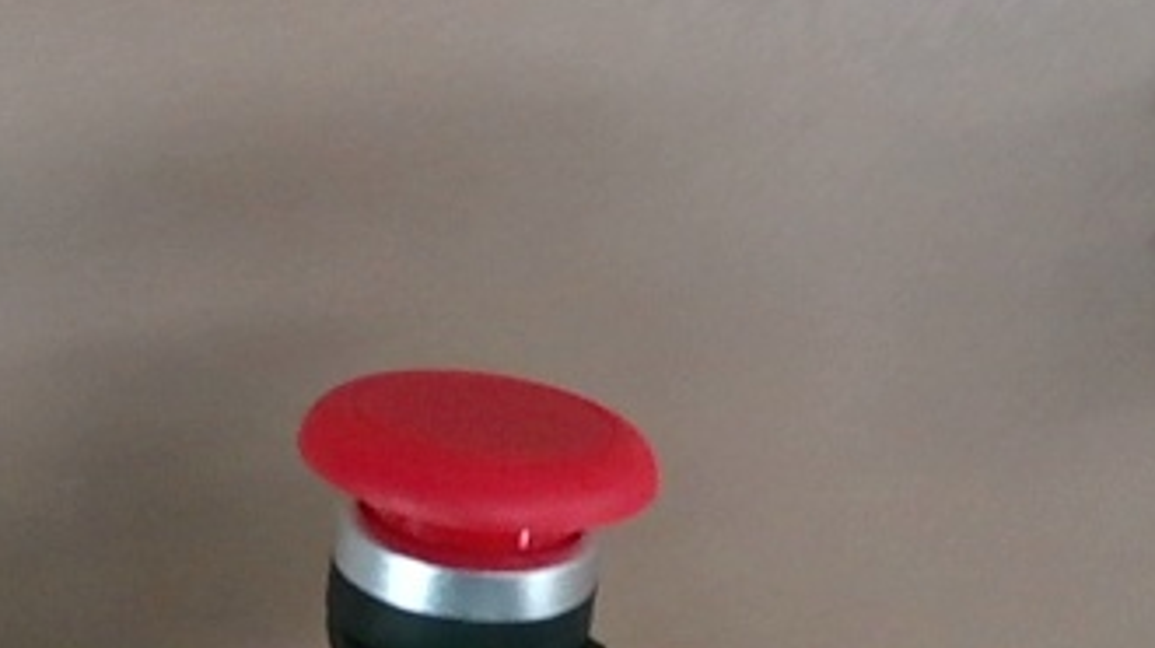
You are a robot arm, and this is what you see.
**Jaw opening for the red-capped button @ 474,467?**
Approx. 1.4 in

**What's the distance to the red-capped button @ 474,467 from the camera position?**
Approx. 5.5 in

